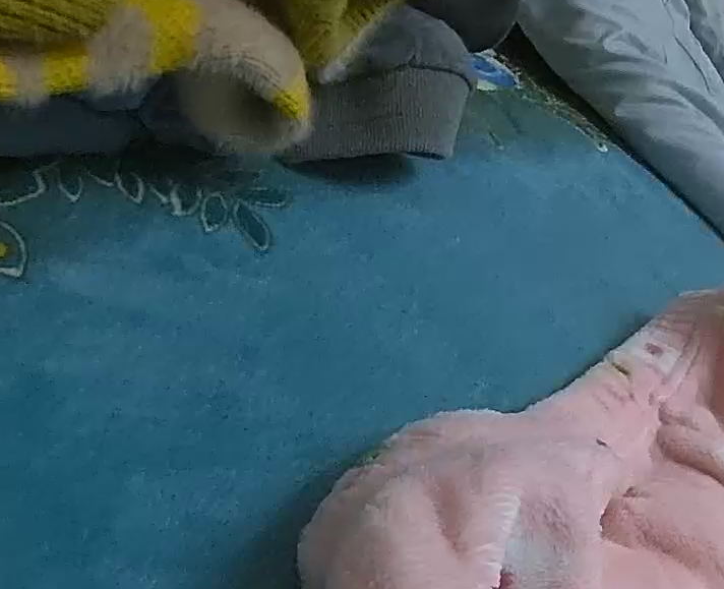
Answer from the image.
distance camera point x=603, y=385 22.6 cm
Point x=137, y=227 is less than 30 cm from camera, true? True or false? true
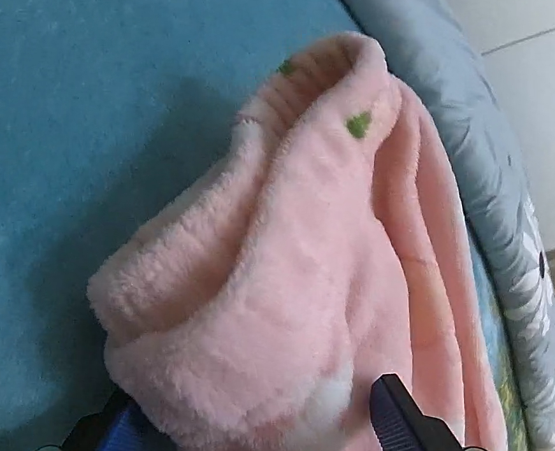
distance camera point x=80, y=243 12.0 cm
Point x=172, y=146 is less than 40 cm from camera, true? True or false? true
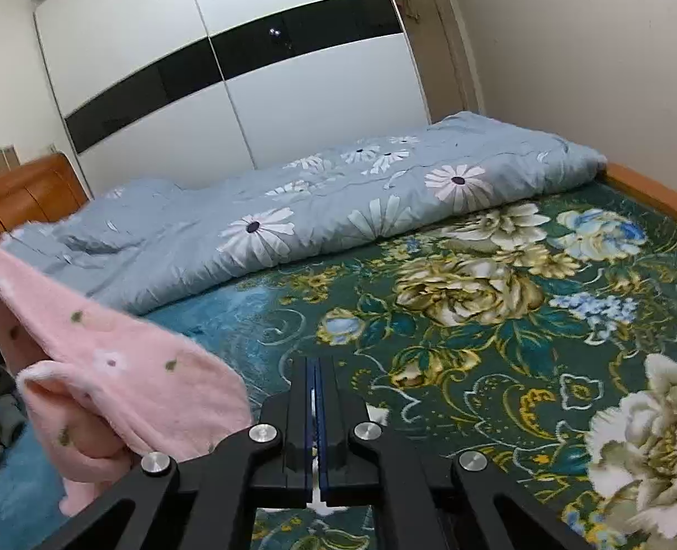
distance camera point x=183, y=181 176.2 cm
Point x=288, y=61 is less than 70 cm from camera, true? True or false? false
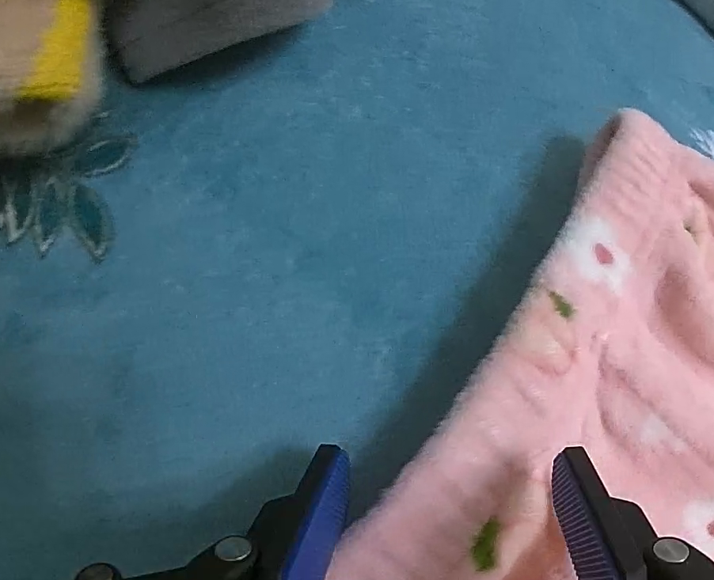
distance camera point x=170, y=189 15.1 cm
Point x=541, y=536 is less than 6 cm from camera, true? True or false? false
